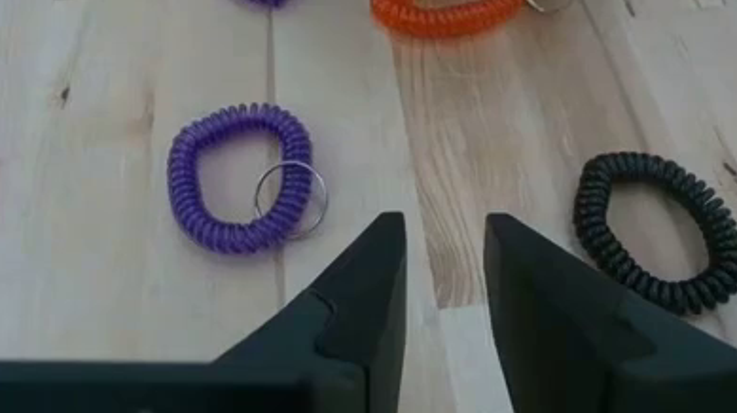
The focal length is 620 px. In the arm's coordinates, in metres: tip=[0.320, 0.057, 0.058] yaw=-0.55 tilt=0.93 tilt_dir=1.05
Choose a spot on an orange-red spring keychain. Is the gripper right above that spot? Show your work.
Orange-red spring keychain: pixel (463, 19)
Spot straight below the gripper: (434, 338)
Offset right in the image ≈ 0.014 m
Offset up in the image ≈ 0.113 m
Image right, in the arm's axes = (cos(yaw), sin(yaw)) = (cos(-0.55), sin(-0.55)) = (0.853, -0.523)
Image up, in the arm's axes = (-sin(yaw), cos(yaw)) = (0.523, 0.853)
Move = offset right × image right + offset up × image up = 0.014 × (0.853, -0.523) + 0.113 × (0.523, 0.853) = (0.071, 0.089) m
Target = tip + move = (0.320, 0.057) + (0.071, 0.089) = (0.391, 0.146) m
Distance to move = √(0.071² + 0.089²) = 0.114 m
Lined up (within 0.02 m)? 0.114 ≥ 0.02, so no
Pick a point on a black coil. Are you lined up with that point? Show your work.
Black coil: pixel (684, 296)
Spot straight below the gripper: (434, 338)
Offset right in the image ≈ 0.069 m
Offset up in the image ≈ 0.010 m
Image right, in the arm's axes = (cos(yaw), sin(yaw)) = (cos(-0.55), sin(-0.55)) = (0.853, -0.523)
Image up, in the arm's axes = (-sin(yaw), cos(yaw)) = (0.523, 0.853)
Move = offset right × image right + offset up × image up = 0.069 × (0.853, -0.523) + 0.010 × (0.523, 0.853) = (0.064, -0.028) m
Target = tip + move = (0.320, 0.057) + (0.064, -0.028) = (0.384, 0.029) m
Distance to move = √(0.064² + (-0.028)²) = 0.070 m
Lined up (within 0.02 m)? 0.070 ≥ 0.02, so no
